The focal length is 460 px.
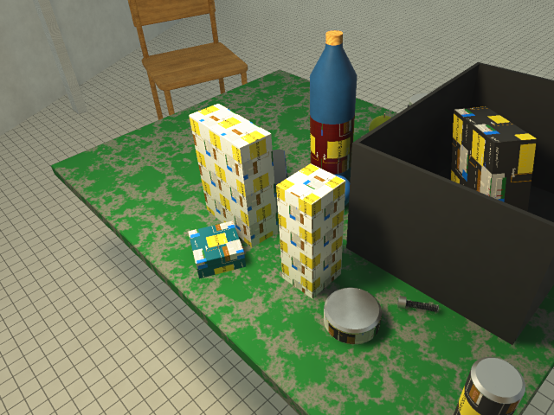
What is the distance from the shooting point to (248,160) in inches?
28.69

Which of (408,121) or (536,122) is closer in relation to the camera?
(408,121)

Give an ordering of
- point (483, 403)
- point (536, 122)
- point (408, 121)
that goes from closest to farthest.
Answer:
point (483, 403), point (408, 121), point (536, 122)

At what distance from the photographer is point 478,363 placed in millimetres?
489

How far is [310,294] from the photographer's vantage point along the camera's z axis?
73.6cm

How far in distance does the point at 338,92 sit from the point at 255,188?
236 mm

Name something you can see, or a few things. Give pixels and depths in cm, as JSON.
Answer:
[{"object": "box", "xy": [492, 156], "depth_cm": 66.8}, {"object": "can", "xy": [352, 316], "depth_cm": 66.6}, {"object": "bolt", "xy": [415, 304], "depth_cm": 70.4}, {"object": "bottle", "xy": [332, 108], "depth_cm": 84.7}]

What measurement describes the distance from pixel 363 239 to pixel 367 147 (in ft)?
0.58

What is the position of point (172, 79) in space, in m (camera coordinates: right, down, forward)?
(-0.481, -0.592, 2.105)

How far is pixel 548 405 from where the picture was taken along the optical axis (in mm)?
1299

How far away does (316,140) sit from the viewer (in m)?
0.91

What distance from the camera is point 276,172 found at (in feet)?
3.32

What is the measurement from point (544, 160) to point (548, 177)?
1.48 inches

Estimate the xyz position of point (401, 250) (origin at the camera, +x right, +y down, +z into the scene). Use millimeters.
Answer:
(197, 68, 725)

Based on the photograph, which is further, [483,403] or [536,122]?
[536,122]

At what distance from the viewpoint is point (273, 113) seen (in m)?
1.25

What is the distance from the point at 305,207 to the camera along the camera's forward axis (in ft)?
2.06

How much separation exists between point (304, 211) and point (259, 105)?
0.72 m
